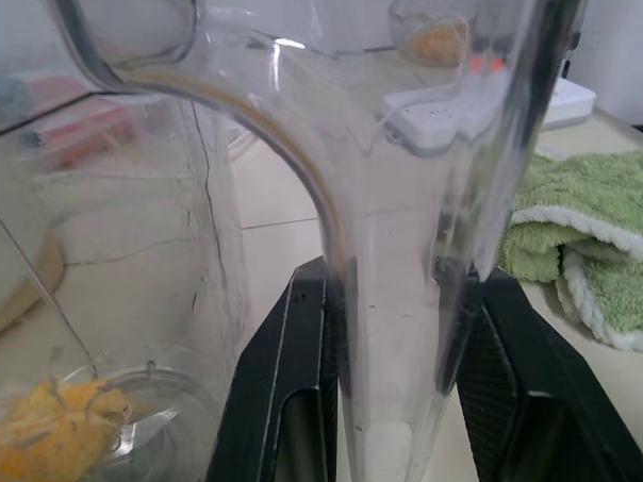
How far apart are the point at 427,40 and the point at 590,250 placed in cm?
19.0

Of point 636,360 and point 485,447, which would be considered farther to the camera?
point 636,360

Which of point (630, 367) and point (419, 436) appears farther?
point (630, 367)

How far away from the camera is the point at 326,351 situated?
0.063 meters

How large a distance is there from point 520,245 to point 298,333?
0.651 feet

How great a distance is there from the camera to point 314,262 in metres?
0.080

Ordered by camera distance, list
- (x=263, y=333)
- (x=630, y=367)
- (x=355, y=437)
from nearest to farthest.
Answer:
1. (x=263, y=333)
2. (x=355, y=437)
3. (x=630, y=367)

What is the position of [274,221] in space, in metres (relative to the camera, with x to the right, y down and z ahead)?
(-0.031, -0.012, 0.271)

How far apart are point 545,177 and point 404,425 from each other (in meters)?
0.210

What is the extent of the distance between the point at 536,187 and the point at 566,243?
0.035 metres

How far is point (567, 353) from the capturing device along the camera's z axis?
6.2cm

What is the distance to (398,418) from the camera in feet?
0.272

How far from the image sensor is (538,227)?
0.219 metres

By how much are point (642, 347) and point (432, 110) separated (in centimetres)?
20.3

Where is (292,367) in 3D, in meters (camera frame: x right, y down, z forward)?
(-0.004, 0.018, 0.060)

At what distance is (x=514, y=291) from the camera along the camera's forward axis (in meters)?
0.072

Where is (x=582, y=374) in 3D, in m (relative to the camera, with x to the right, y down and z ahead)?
(0.038, 0.019, 0.060)

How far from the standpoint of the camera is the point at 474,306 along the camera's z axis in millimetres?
69

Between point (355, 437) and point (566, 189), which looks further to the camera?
point (566, 189)

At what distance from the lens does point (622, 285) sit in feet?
0.700

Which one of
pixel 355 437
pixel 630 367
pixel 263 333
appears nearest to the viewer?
pixel 263 333

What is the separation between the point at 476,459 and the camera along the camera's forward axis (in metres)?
0.071
